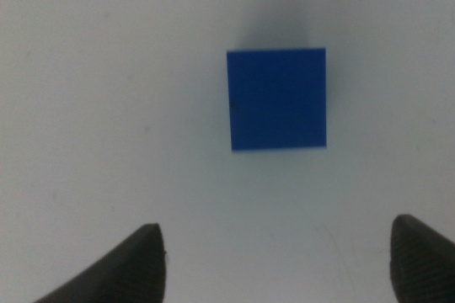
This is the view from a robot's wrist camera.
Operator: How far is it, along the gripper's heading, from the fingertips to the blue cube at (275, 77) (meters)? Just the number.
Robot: 0.092
